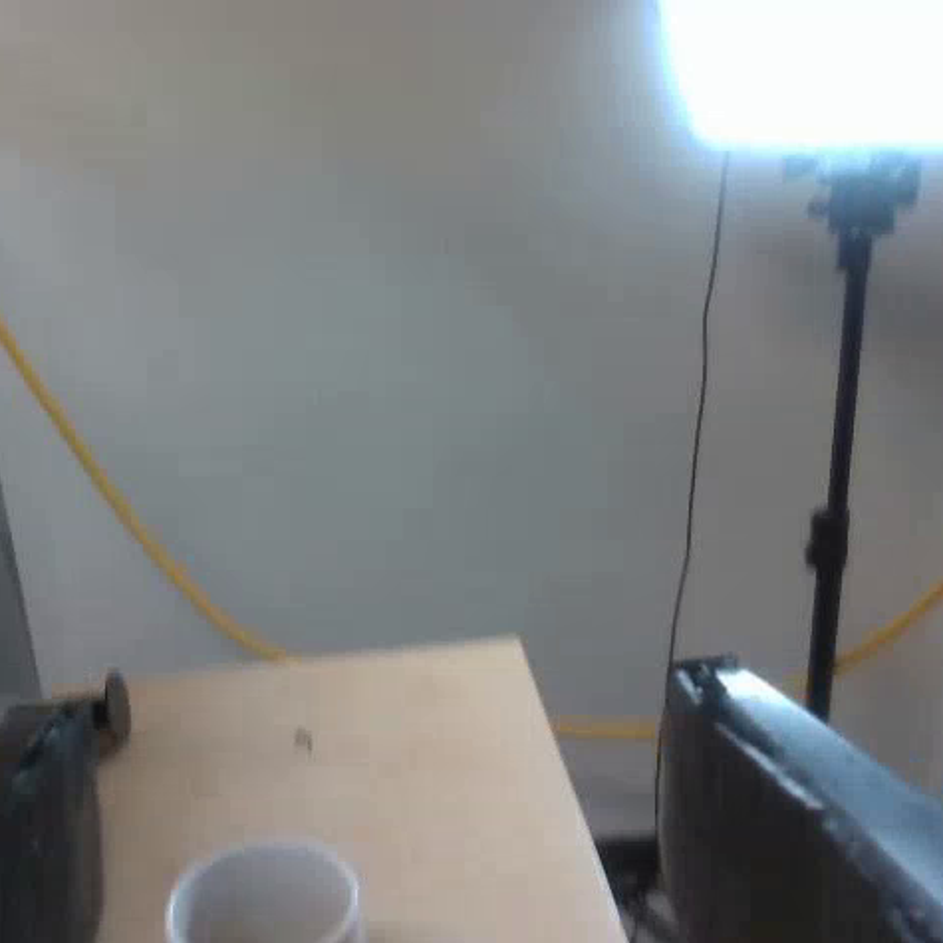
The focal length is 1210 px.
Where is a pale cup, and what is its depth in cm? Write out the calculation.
Position in the image: (265, 898)
Edges: (169, 897), (360, 897)
Size in the image = 360 − 169 = 191 px
True size ≈ 8.2 cm
Depth = focal length × true size / size in the image = 1210 × 8.2 / 191 = 51.9 cm
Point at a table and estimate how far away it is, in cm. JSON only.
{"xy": [437, 727], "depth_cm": 78.2}
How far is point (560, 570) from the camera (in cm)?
141.5
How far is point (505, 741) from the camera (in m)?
0.762
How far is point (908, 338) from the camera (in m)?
1.349
